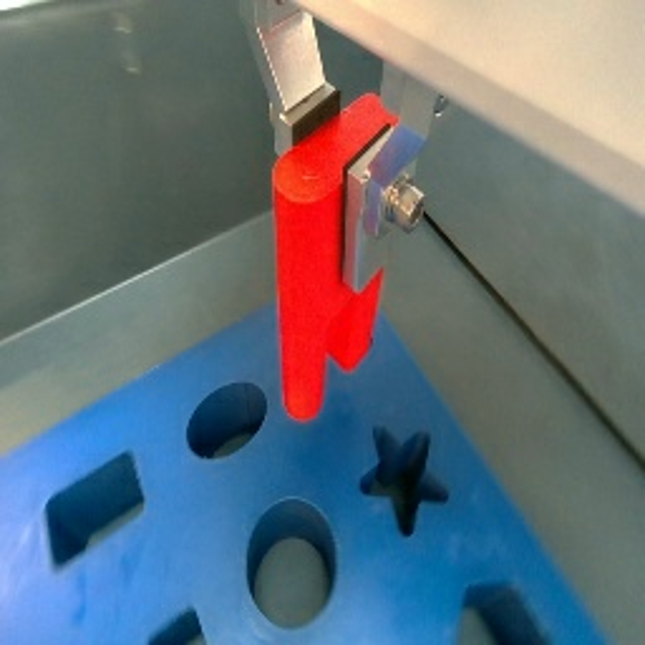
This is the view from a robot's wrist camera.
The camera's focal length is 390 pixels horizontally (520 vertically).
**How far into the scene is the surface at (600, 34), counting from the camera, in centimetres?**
~5.6 cm.

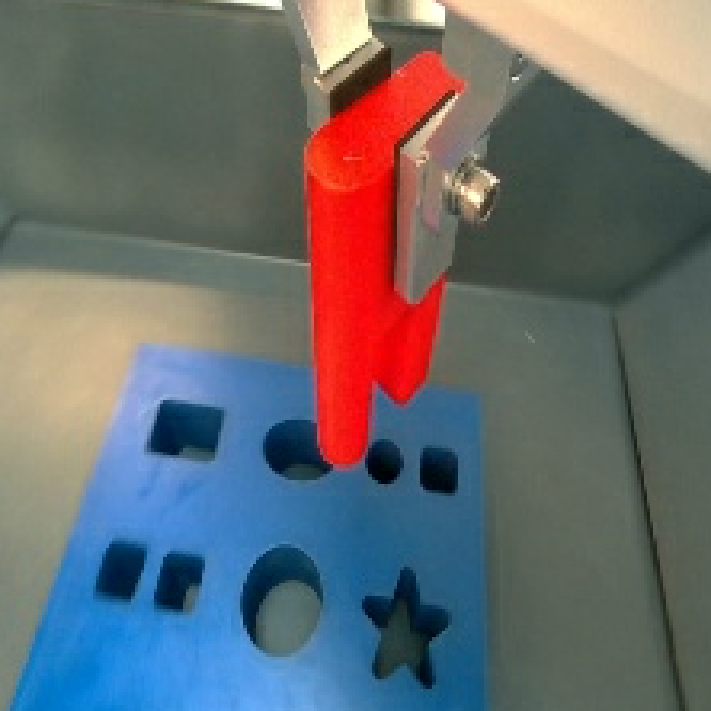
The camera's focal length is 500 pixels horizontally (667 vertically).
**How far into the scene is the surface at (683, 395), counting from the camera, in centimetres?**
~34.7 cm.

